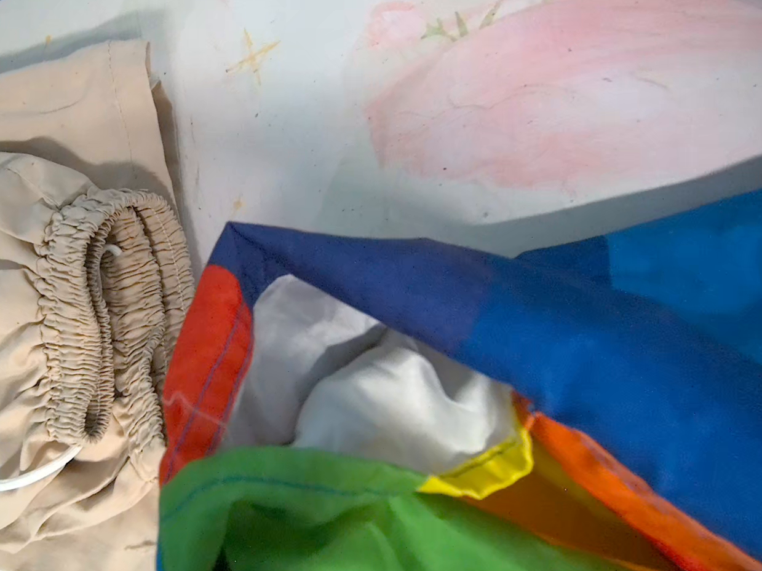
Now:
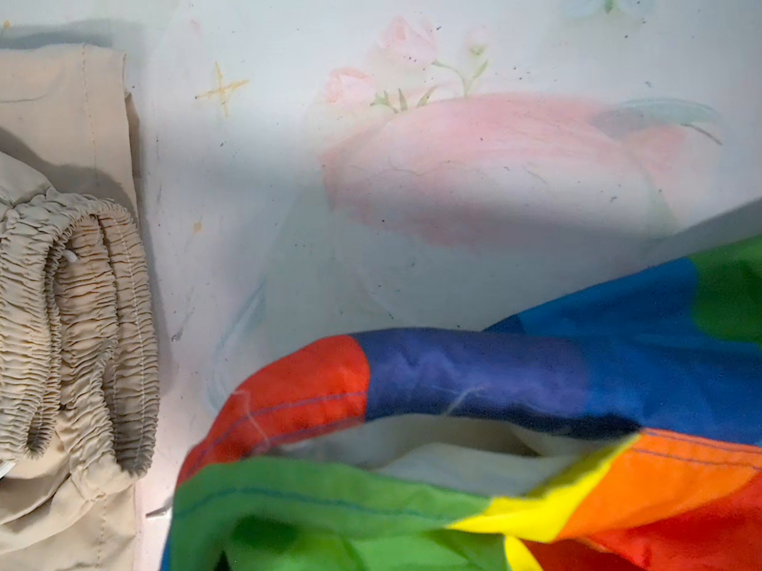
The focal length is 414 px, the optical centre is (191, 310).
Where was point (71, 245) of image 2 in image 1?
[113, 239]
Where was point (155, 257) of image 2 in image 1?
[198, 241]
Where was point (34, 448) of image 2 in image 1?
[92, 433]
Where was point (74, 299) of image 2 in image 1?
[123, 290]
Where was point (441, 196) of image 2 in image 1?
[517, 129]
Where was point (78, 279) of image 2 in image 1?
[124, 272]
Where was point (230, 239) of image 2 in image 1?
[271, 213]
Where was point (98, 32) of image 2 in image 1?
[127, 26]
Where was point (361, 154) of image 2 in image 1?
[413, 97]
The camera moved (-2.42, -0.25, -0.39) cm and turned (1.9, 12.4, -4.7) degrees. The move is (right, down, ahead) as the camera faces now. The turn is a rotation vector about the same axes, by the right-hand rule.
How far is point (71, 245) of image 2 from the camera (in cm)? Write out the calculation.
Same point in image 1: (113, 239)
Lens distortion: small
Corrected for the turn = (113, 239) rotated by (-1.9, -12.4, 4.7) degrees = (22, 239)
Parallax in x = 22 − 71 = -49 px
Pixels from centre = 22 − 191 = -169 px
Depth = (focal length × move right − pixels from centre × move ahead) ÷ parallax = (414 × (-2.42) − (-169) × (-0.39)) ÷ (-49) = (-1001.88 − 65.91) ÷ (-49) = -1067.79 ÷ (-49) = 21.8 cm
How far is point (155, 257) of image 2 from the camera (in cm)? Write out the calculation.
Same point in image 1: (198, 241)
Lens distortion: small
Corrected for the turn = (198, 241) rotated by (-1.9, -12.4, 4.7) degrees = (113, 251)
Parallax in x = 113 − 155 = -42 px
Pixels from centre = 113 − 191 = -78 px
Depth = (focal length × move right − pixels from centre × move ahead) ÷ parallax = (414 × (-2.42) − (-78) × (-0.39)) ÷ (-42) = (-1001.88 − 30.42) ÷ (-42) = -1032.3 ÷ (-42) = 24.6 cm
